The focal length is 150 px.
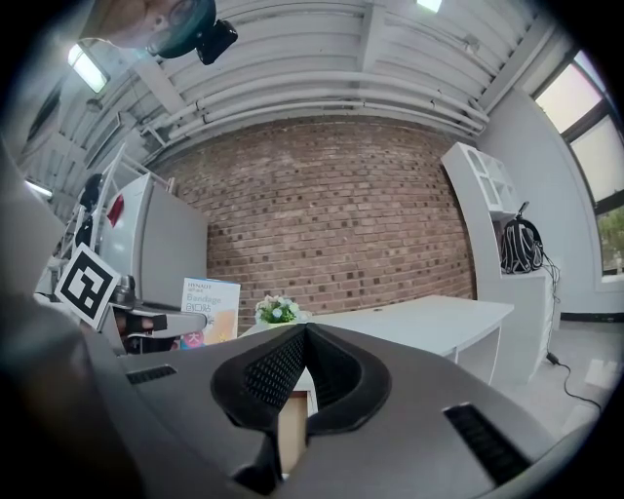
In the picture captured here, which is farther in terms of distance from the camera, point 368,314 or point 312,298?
point 312,298

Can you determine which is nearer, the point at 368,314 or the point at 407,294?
the point at 368,314

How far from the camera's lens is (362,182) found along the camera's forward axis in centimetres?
102.5

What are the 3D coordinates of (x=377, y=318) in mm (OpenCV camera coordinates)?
(340, 356, 680)

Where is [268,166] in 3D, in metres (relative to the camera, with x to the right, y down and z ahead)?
(-0.342, -0.659, 1.058)

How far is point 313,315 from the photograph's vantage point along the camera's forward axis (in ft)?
2.914

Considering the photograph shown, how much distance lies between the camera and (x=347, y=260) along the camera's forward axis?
3.078 ft

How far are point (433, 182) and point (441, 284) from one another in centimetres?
87.5

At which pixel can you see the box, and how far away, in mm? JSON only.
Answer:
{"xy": [210, 310], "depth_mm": 183}

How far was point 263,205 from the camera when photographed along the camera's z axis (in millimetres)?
1006

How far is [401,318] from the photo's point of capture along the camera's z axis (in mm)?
616

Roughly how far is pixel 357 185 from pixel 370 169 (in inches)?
8.19

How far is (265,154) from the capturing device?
3.540ft

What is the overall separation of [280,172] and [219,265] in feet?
2.685

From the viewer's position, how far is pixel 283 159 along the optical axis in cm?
106.6

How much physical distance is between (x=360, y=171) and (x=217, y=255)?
1.243m

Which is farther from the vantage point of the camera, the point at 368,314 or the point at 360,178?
the point at 360,178

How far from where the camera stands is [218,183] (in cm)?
104.7
